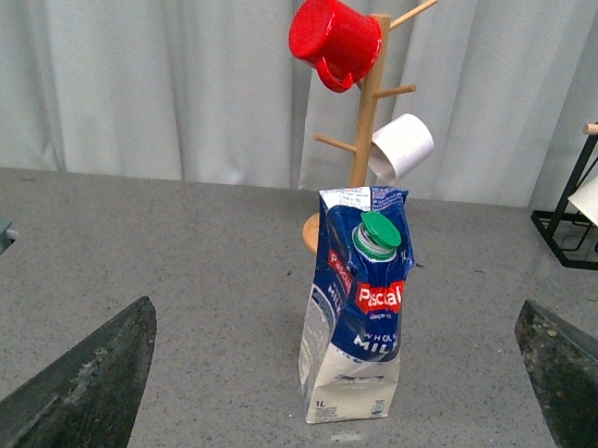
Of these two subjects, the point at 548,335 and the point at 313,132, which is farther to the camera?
the point at 313,132

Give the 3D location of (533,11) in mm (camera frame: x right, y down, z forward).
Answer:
(309, -280, 580)

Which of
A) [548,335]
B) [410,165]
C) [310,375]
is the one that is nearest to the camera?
[548,335]

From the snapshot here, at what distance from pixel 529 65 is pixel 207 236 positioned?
0.514 metres

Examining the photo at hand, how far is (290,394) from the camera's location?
401mm

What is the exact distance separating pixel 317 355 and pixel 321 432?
0.071m

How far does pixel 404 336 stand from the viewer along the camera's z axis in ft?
1.554

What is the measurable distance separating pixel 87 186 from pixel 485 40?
25.26 inches

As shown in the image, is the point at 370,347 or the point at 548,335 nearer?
the point at 548,335

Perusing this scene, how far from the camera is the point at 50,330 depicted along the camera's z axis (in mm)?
446

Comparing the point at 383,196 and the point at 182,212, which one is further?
the point at 182,212

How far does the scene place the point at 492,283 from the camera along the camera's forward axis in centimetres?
56.3

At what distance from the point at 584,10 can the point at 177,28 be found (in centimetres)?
55.2

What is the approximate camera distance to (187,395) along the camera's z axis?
15.41 inches

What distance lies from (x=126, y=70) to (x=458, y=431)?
2.076ft

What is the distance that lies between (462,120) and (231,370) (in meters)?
0.507

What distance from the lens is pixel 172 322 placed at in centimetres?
46.6

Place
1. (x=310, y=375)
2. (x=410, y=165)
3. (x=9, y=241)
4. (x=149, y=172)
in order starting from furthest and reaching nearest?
1. (x=149, y=172)
2. (x=9, y=241)
3. (x=410, y=165)
4. (x=310, y=375)

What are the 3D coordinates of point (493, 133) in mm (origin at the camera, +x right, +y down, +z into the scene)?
(301, -140, 677)

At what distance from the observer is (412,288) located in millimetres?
543

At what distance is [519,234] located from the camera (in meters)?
0.671

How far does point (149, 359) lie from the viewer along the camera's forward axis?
96mm

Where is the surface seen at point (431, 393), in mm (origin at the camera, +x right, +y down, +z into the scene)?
(128, 163, 415)
